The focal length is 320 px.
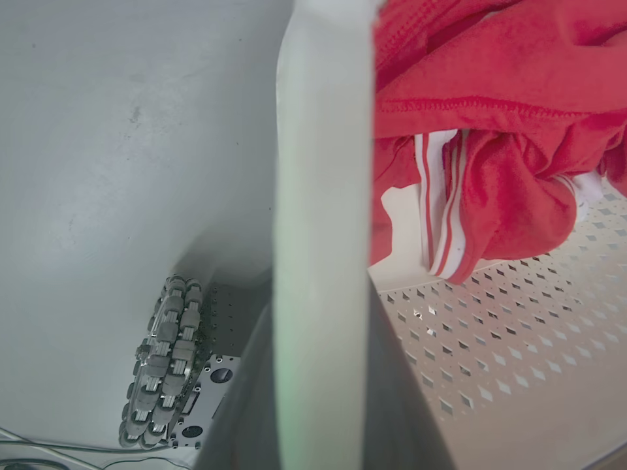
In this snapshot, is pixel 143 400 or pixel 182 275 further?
pixel 182 275

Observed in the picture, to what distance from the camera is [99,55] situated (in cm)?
34.0

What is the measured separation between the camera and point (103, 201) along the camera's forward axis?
40.8 cm

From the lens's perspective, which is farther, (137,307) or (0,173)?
(137,307)

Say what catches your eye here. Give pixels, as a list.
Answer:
- white handle [321,164]

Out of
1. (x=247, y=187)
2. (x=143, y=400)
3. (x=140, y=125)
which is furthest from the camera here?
(x=247, y=187)

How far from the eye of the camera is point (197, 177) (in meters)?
0.422

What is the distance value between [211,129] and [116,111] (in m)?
0.104

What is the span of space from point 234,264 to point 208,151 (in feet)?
0.558

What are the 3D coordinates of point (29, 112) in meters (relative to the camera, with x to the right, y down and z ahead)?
(-0.311, -0.134, 0.349)

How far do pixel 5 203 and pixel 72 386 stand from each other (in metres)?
0.311

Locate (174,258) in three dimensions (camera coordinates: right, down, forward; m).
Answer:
(-0.196, 0.033, 0.464)

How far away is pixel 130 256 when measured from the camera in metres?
0.447

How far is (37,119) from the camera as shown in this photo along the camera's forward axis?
35.4 cm

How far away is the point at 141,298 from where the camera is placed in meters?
0.479

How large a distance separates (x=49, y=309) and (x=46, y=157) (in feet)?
0.713

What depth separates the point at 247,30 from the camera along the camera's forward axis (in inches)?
14.10

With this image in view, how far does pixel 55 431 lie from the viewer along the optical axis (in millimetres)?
556
